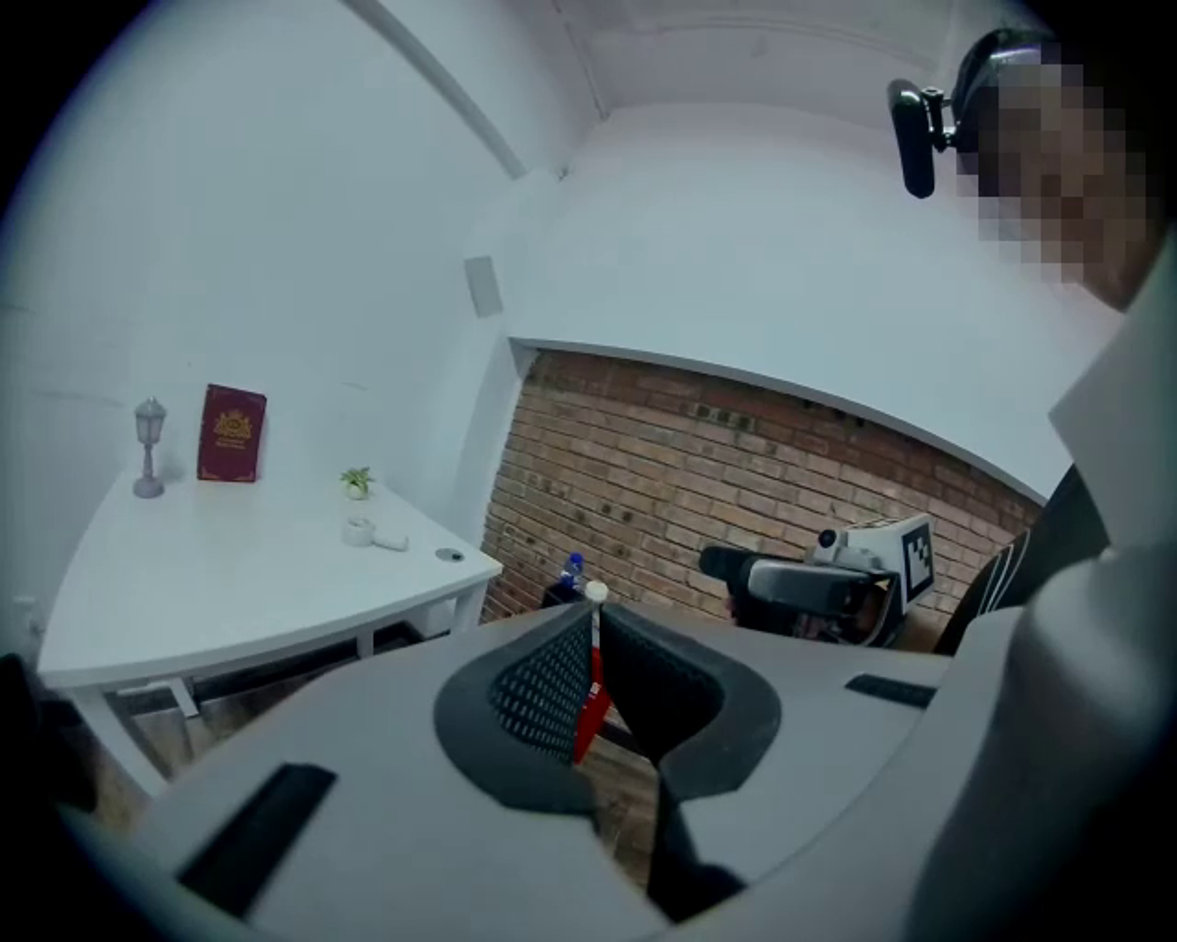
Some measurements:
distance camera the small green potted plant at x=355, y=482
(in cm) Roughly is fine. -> 63
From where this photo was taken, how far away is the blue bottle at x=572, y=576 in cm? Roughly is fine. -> 86
